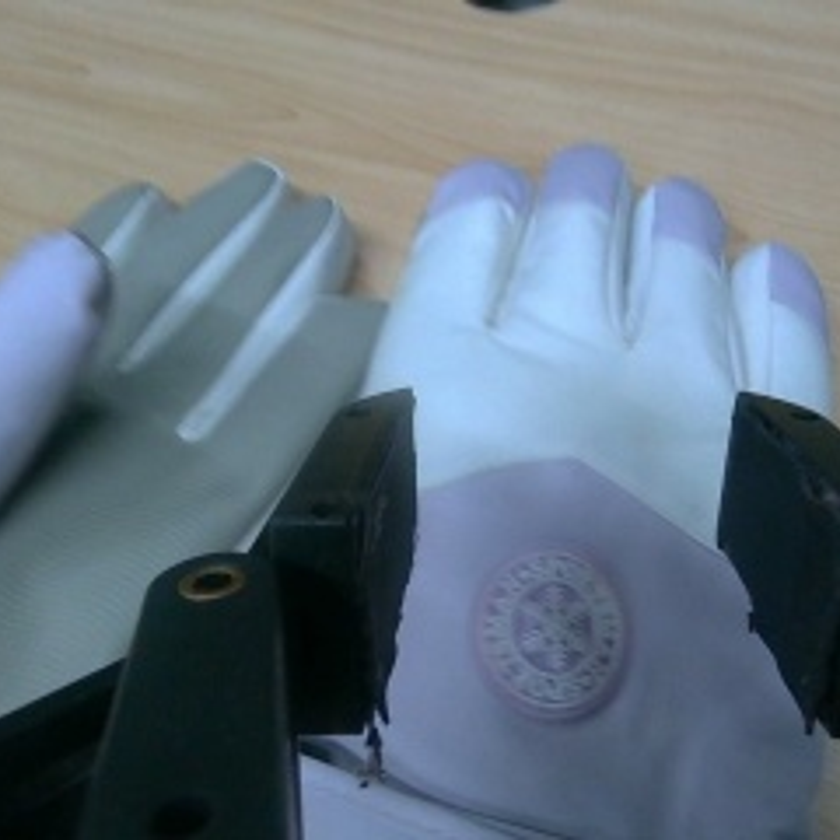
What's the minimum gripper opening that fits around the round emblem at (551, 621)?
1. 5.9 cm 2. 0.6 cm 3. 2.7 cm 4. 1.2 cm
3. 2.7 cm
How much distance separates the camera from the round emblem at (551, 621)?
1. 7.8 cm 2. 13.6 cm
2. 13.6 cm
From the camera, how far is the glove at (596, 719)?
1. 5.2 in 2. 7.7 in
1. 5.2 in
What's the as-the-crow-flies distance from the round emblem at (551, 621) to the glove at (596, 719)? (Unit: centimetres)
1.8 cm
